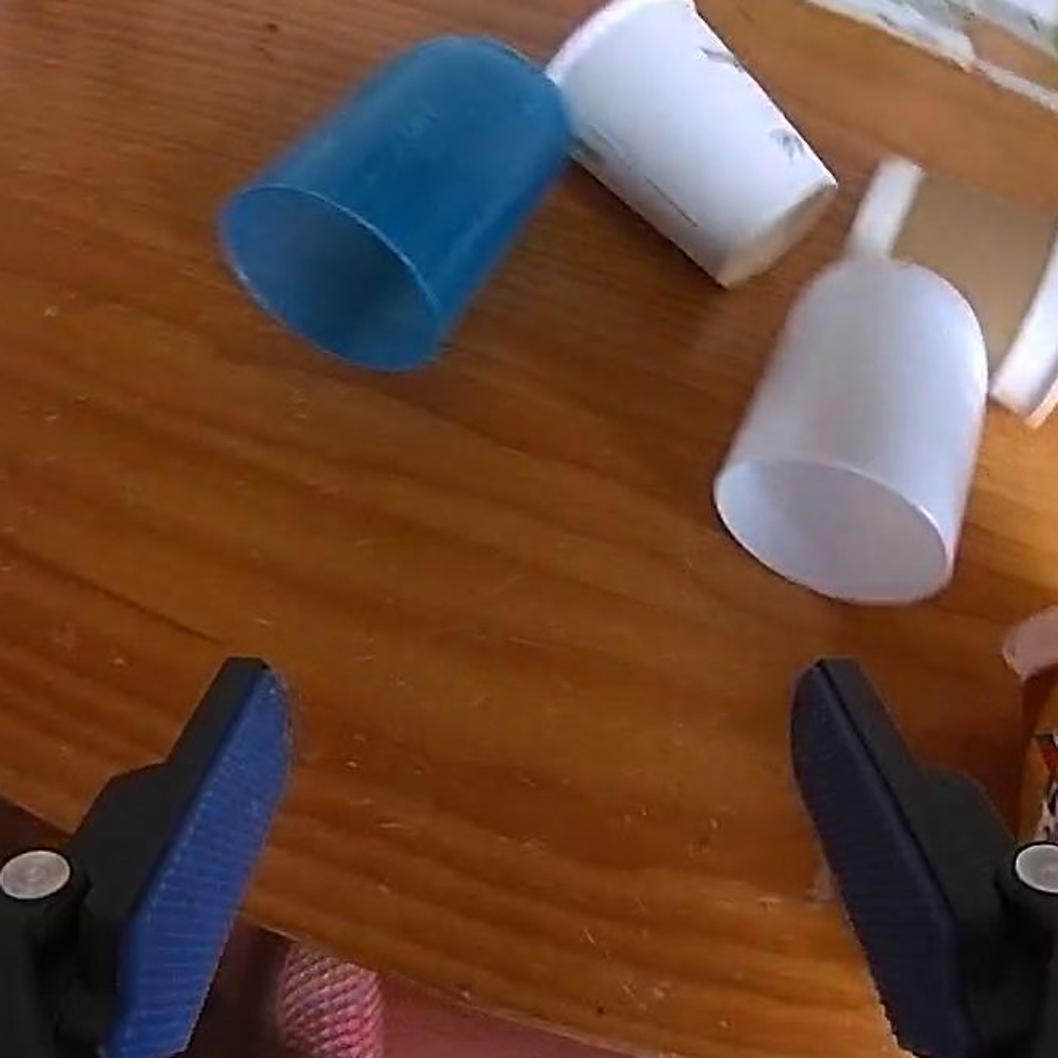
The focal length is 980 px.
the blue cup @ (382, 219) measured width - 2.5 in.
